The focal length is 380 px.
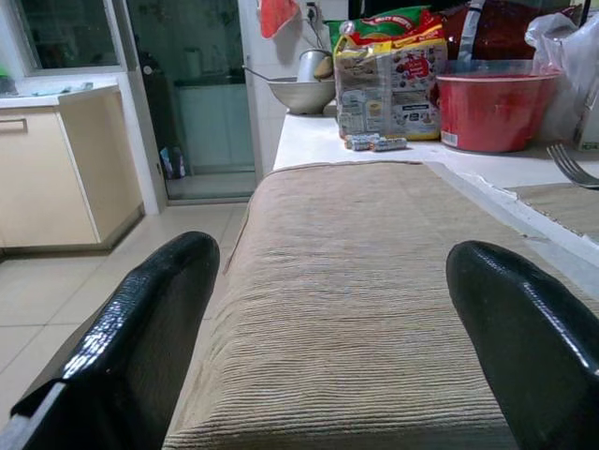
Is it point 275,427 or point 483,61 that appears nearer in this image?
point 275,427

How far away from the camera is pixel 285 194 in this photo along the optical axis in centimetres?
34.6

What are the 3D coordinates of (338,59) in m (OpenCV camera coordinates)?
(0.047, -0.222, 0.511)

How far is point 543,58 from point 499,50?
78 millimetres

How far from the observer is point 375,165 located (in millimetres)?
413

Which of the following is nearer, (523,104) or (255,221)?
(255,221)

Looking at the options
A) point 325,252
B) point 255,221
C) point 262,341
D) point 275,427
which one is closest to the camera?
point 275,427

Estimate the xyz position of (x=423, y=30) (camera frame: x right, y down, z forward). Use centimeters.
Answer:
(16.1, -26.0, 50.6)

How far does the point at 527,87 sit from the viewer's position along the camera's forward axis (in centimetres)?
41.2

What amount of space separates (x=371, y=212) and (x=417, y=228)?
43 mm

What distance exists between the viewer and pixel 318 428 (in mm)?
134

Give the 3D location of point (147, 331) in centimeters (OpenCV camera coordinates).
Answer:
(-2.6, 1.8, 6.3)

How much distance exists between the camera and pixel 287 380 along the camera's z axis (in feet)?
0.493

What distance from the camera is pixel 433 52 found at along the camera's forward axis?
0.483 meters

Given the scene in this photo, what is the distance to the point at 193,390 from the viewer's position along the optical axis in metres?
0.161

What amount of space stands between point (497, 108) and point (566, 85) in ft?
0.258

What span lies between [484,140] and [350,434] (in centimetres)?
40.7

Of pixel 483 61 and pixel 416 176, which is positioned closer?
pixel 416 176

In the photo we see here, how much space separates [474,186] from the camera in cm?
35.2

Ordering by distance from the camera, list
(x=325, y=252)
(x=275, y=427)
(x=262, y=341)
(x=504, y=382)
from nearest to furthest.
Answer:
(x=504, y=382), (x=275, y=427), (x=262, y=341), (x=325, y=252)

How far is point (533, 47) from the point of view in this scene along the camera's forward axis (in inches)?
17.61

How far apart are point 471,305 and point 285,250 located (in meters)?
0.165

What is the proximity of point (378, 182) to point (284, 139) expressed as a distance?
238mm
